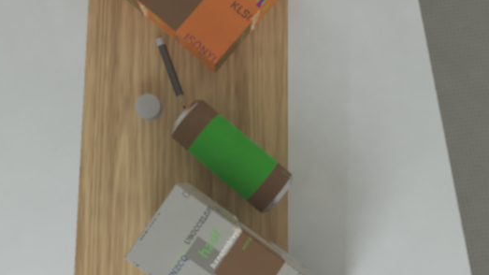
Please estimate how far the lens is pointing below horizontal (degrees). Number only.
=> 85
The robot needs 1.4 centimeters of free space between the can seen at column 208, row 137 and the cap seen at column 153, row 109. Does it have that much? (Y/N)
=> Y
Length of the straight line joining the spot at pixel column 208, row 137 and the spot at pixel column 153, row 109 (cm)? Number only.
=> 7.5
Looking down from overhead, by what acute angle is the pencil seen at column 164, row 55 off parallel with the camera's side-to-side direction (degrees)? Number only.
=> 69
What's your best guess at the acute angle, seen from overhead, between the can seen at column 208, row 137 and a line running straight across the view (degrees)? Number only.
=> 40
